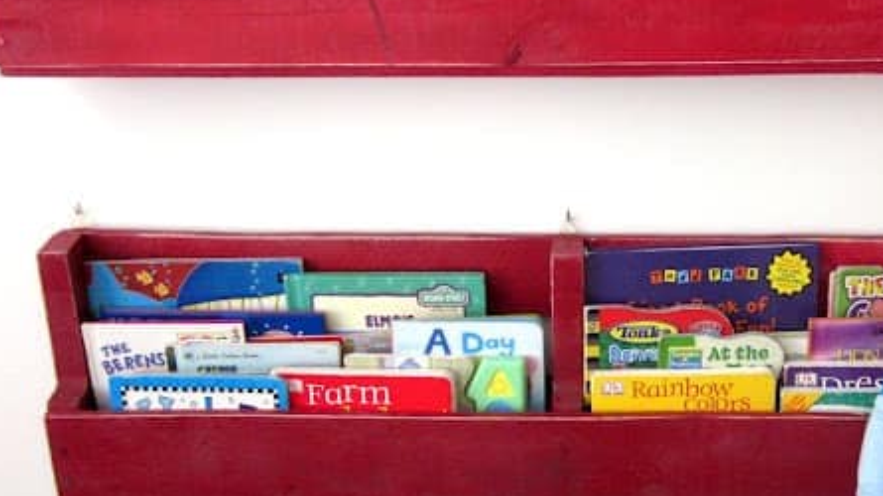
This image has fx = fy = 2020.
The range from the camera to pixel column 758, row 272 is 1977 millimetres.
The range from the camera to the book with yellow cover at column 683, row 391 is 1963 millimetres.
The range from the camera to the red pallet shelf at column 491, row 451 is 1950 millimetres.
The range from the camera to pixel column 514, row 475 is 1960 millimetres.
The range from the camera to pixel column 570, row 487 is 1966 millimetres.
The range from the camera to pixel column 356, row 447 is 1948 millimetres.
